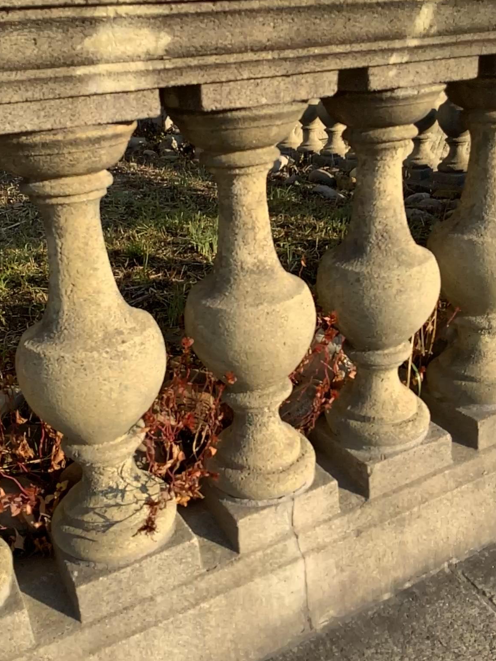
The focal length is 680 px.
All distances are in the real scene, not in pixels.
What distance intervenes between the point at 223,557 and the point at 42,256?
1.77 feet

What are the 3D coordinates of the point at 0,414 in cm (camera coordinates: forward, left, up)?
(124, 45, -15)

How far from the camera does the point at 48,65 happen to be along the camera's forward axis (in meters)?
0.70

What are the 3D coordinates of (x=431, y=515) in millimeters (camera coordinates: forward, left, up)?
(1299, -341, -344)

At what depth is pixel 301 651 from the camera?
3.74 ft

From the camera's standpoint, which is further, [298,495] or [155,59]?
[298,495]

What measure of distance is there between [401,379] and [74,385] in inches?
28.0

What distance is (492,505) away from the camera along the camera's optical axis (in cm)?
136

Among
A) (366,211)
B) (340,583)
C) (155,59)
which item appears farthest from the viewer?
(340,583)

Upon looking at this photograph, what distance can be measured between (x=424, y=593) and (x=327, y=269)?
60cm

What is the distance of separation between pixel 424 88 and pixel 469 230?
31 centimetres

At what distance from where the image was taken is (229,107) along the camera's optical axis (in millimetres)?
857

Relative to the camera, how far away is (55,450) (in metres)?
1.13

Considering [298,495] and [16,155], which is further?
[298,495]

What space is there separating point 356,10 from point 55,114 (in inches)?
15.4

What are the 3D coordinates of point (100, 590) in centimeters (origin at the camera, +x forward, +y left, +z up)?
(98, 21, -37)

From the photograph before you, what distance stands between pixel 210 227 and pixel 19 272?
606 mm

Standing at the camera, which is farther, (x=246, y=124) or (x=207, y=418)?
(x=207, y=418)

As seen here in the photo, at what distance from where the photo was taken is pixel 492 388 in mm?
1326

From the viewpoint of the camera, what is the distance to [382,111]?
1.00 m

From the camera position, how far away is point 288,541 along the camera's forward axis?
1124mm

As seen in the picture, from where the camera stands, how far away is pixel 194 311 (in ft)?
3.30

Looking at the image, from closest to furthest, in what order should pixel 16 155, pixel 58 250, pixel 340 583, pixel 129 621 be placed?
pixel 16 155 → pixel 58 250 → pixel 129 621 → pixel 340 583
